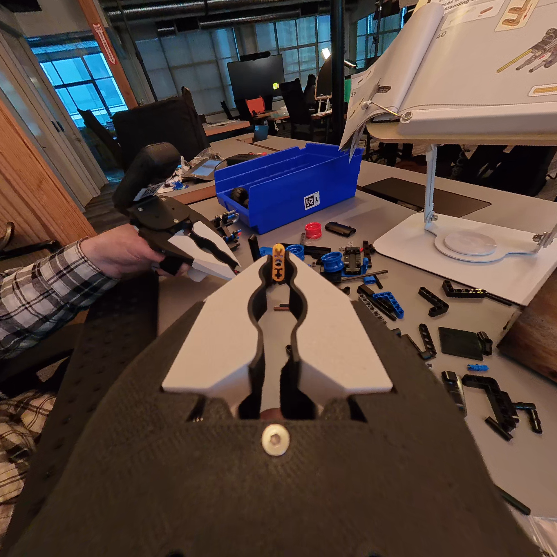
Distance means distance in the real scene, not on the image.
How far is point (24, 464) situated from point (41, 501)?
115 mm

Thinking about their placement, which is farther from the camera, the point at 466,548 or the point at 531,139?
the point at 531,139

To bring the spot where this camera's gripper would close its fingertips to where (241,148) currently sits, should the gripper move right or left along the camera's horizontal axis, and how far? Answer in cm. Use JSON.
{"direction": "left", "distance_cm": 20.4}

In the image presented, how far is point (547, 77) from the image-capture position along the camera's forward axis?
0.208 meters

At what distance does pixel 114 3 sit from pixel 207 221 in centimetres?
722.9

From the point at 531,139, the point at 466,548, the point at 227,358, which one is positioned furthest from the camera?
the point at 531,139

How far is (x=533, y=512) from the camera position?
14.3 centimetres

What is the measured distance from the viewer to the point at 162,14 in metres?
4.799

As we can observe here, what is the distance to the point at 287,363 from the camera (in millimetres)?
247

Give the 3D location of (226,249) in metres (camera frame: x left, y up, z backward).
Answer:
(0.074, 0.041, -0.331)

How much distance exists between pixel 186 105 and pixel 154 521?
48.76 inches

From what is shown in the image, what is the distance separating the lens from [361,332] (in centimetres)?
8.1

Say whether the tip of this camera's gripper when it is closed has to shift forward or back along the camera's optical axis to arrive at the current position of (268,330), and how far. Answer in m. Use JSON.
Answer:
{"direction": "forward", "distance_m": 0.136}

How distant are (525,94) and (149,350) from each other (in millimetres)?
359

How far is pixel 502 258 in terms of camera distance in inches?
12.32

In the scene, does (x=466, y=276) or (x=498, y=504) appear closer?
(x=498, y=504)

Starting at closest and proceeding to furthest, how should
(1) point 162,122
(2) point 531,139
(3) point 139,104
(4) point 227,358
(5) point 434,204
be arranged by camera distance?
(4) point 227,358 → (2) point 531,139 → (5) point 434,204 → (1) point 162,122 → (3) point 139,104

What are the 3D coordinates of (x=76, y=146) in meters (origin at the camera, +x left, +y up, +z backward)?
(3.849, 2.509, -4.457)

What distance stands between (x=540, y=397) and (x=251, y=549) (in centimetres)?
26.8

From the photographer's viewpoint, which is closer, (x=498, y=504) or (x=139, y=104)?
(x=498, y=504)

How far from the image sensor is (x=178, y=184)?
29.57 inches

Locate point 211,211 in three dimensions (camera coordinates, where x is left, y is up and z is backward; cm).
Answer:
(18.2, 18.2, -63.8)

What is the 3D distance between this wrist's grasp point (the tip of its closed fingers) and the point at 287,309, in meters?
0.166

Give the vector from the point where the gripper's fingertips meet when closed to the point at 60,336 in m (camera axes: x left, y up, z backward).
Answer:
(0.437, -0.132, -0.316)

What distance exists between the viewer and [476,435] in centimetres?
17.7

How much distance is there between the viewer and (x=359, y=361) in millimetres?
71

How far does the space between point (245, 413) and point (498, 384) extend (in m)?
0.217
